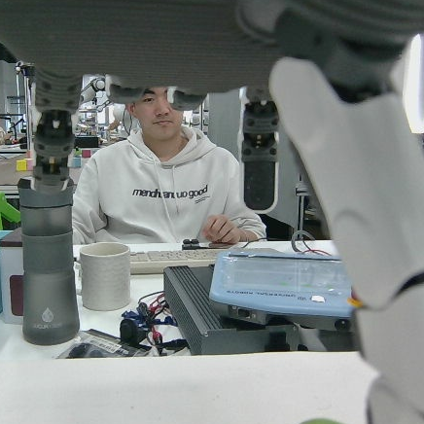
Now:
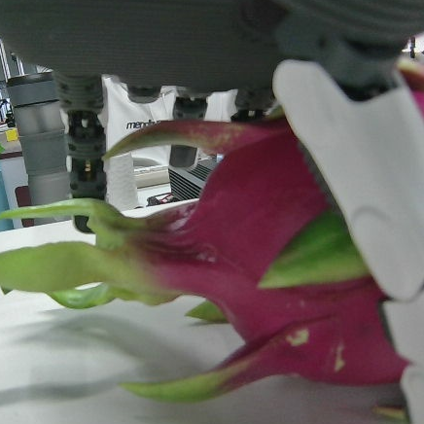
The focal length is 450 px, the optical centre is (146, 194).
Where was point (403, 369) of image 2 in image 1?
out of view
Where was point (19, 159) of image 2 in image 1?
[19, 249]
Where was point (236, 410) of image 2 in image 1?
out of view
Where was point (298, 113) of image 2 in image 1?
moved
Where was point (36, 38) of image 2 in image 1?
on the gripper
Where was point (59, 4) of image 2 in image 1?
on the gripper
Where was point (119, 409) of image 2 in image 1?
out of view
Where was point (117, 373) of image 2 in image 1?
out of view
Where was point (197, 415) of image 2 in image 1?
out of view
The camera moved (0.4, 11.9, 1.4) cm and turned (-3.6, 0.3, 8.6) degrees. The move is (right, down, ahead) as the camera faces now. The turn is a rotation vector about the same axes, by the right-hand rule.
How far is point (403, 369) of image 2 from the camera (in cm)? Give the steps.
Match in image 1: out of view, so can't triangulate
Estimated depth ≈ 12.4 cm
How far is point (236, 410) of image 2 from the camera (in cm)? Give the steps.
Match in image 1: out of view, so can't triangulate
Estimated depth ≈ 15.2 cm
